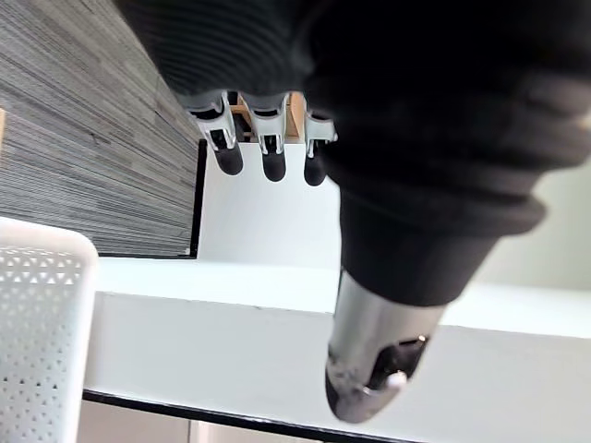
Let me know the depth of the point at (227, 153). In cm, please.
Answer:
16.7 cm
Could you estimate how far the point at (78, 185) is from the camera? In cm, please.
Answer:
85.6 cm
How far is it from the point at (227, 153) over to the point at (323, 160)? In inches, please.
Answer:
4.7 in
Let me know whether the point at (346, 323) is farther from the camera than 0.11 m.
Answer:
Nope
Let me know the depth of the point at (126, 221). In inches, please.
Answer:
41.6 in
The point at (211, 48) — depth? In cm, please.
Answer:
6.2 cm
